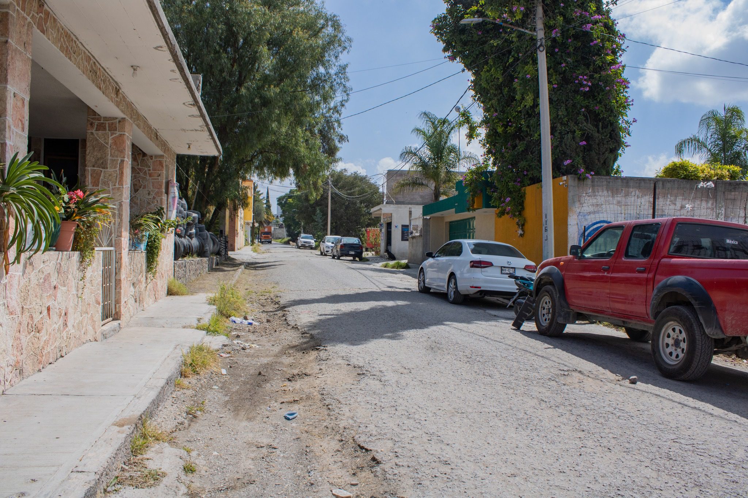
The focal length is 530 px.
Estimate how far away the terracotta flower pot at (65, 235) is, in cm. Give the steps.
Edge pixels: (69, 220), (62, 251)
Physical span ~ 34.6 cm
Apparent span = sqrt((69 - 62)**2 + (251 - 220)**2) = 32 px
Depth = focal length * physical span / apparent span = 530 * 34.6 / 32 = 573.1 cm
